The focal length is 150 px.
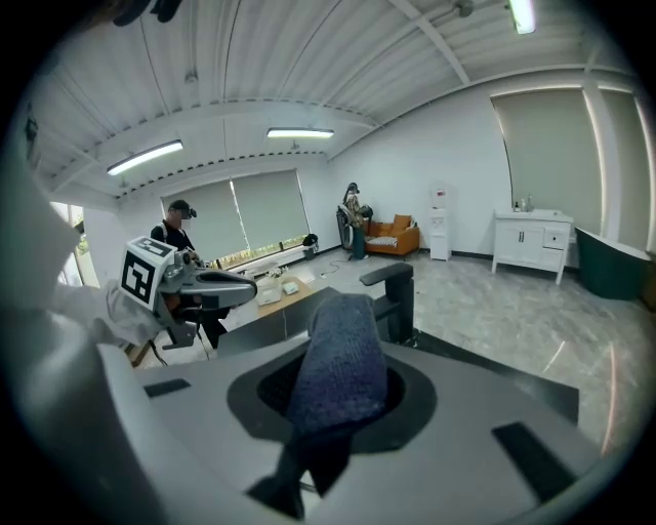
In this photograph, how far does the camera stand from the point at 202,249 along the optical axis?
9.526 ft

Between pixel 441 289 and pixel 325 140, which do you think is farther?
pixel 325 140

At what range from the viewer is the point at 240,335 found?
425 mm

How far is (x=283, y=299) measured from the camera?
4.136 feet

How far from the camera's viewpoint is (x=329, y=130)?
2.151 meters

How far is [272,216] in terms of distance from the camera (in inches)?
144.03

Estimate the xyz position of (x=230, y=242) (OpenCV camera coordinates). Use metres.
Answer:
(-2.492, -0.422, 3.234)

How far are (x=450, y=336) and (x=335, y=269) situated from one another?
2197mm

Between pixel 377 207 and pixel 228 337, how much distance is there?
11.563 feet

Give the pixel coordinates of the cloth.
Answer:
[337,359]

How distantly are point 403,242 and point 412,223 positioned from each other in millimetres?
568

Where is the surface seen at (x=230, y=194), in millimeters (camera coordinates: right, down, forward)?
(-2456, -1541, 3037)

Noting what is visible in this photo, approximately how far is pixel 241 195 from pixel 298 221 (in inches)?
62.73

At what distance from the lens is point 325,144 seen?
3252mm

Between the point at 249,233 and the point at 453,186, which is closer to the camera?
the point at 453,186

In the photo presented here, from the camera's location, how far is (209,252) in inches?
118.46

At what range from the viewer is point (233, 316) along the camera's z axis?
6.385ft

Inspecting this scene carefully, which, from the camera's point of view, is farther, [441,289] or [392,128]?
[392,128]
